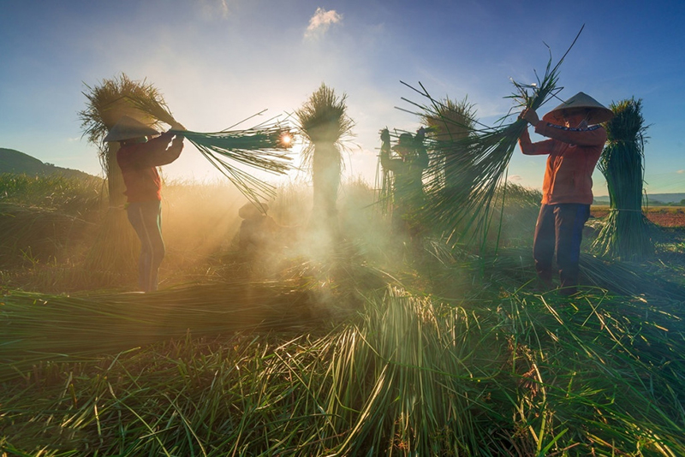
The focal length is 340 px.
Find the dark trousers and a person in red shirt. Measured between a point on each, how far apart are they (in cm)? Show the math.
Dark trousers: at (148, 240), depth ≈ 293.0 cm
Person in red shirt: at (565, 183), depth ≈ 248.9 cm
Difference across the image ≈ 338.2 cm
Depth difference = 293.0 − 248.9 = 44.1 cm
Distance = √(difference across the image² + depth difference²) = √(338.2² + 44.1²) = 341.1 cm
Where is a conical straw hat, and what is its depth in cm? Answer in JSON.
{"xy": [579, 104], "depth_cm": 247.8}
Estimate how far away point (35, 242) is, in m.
4.298
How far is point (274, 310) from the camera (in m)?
2.064
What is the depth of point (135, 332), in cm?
183.9
